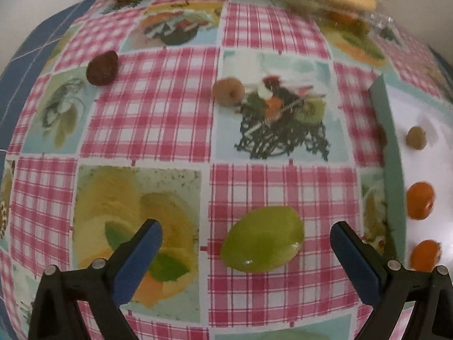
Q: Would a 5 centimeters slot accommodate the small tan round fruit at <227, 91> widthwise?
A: Yes
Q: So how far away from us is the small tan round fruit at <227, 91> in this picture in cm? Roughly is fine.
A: Approx. 15 centimeters
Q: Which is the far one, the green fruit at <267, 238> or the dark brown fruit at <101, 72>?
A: The dark brown fruit
